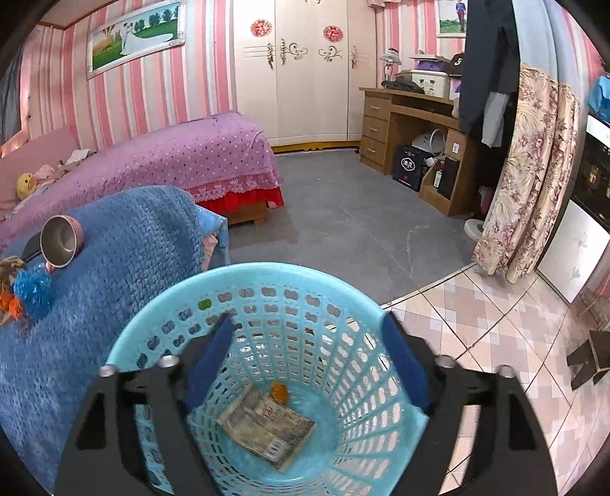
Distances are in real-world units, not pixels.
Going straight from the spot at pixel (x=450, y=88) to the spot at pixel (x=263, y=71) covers 5 feet.
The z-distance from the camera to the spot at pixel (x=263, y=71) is 6 feet.
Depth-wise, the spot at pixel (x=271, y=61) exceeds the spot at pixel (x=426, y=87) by 1 foot.
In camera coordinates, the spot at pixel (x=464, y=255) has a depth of 3 feet.
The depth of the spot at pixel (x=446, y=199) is 4 feet.
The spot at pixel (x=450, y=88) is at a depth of 4 feet.
